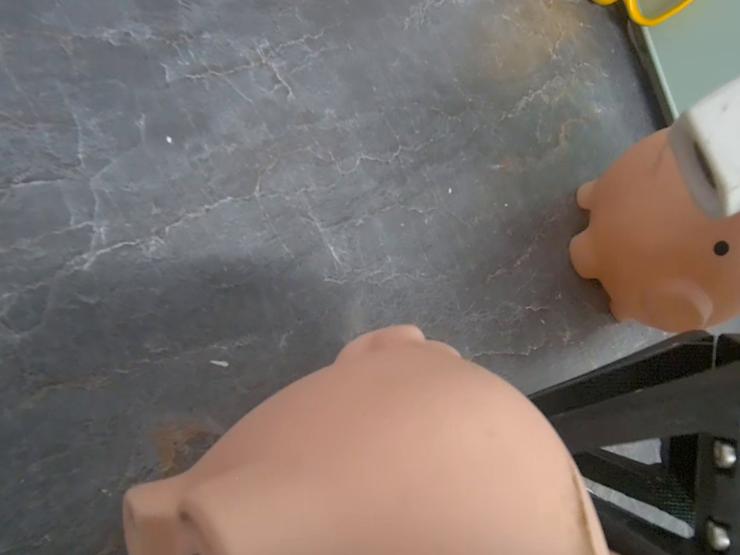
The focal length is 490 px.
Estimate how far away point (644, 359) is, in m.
0.177
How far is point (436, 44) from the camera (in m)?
0.272
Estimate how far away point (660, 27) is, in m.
0.431
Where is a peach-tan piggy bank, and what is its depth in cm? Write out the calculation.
Position in the image: (685, 267)
Edges: (607, 171), (724, 321)
Size in the image = √((724 - 607)² + (321 - 171)²) = 190 px
Real size ≈ 10.7 cm
Distance = focal length · real size / size in the image = 490 · 10.7 / 190 = 27.6 cm
